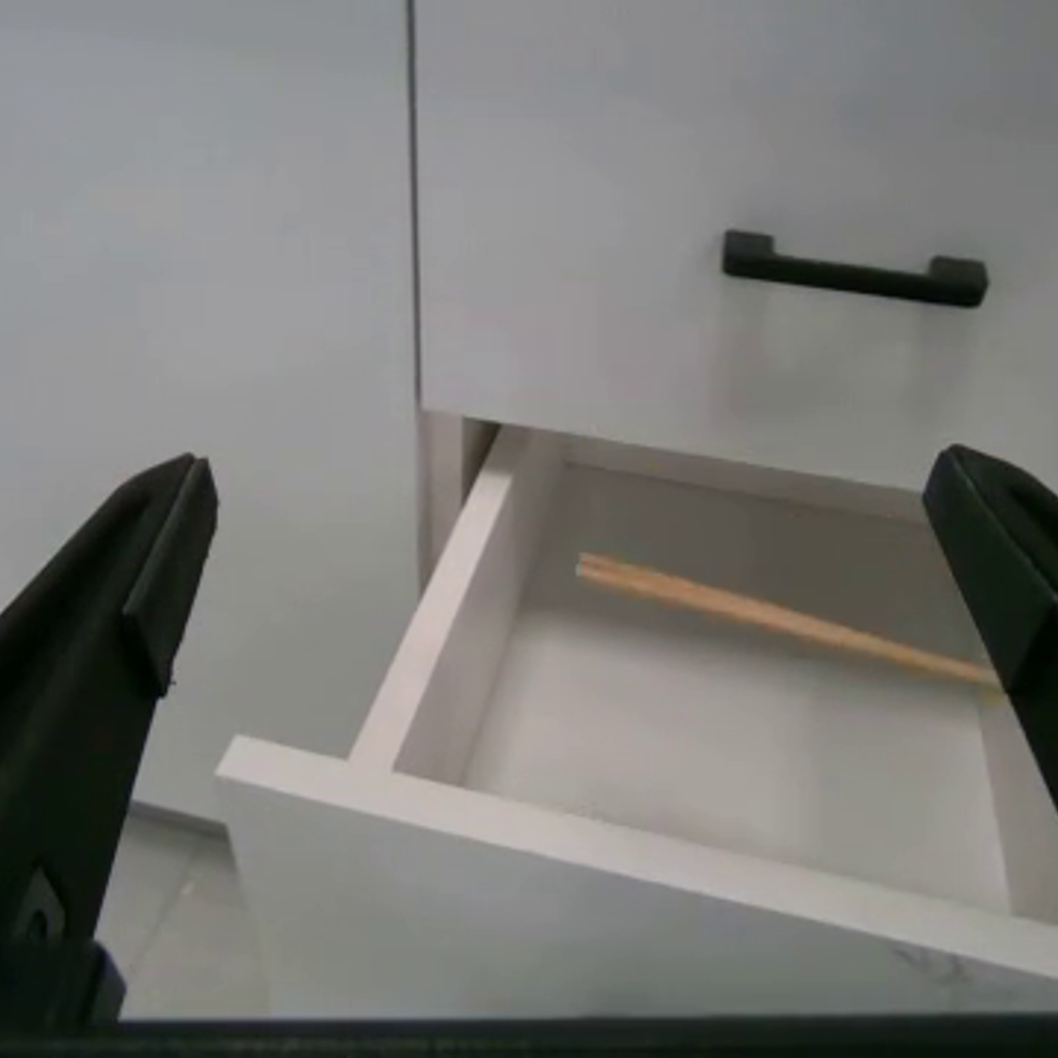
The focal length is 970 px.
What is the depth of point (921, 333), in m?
0.405
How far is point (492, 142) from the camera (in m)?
0.396
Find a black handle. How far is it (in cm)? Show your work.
Pixel: (953, 283)
Opposite edges: (725, 253), (985, 286)
Size in pixels = √((985 - 725)² + (286 - 253)²) = 262 px
True size ≈ 9.9 cm
Distance = focal length · true size / size in pixels = 970 · 9.9 / 262 = 36.7 cm
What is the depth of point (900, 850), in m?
0.508
